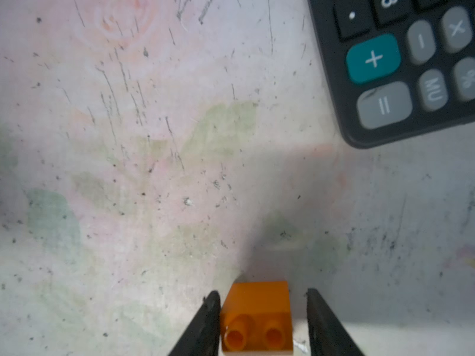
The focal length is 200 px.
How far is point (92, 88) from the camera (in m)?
0.127
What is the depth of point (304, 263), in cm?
11.4
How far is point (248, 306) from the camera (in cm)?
8.9
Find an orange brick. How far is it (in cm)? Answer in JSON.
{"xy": [254, 312], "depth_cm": 8.4}
